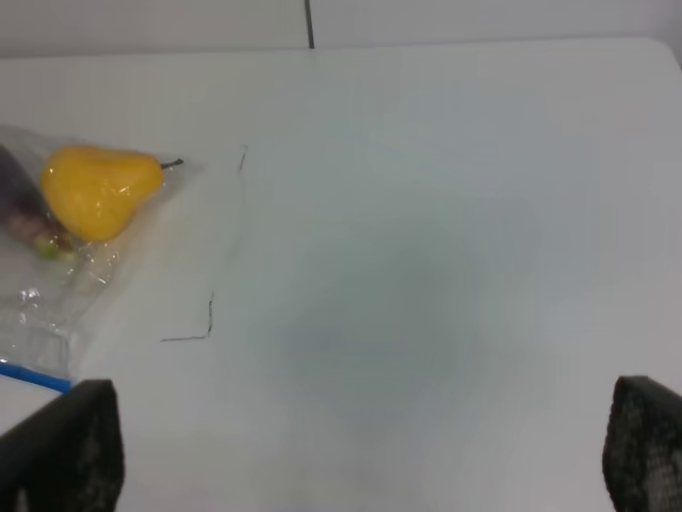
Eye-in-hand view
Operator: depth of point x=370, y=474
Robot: 38.7 centimeters, roughly.
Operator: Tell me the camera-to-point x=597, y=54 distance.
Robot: Estimated at 65.8 centimeters.
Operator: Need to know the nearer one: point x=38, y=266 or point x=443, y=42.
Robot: Point x=38, y=266 is in front.
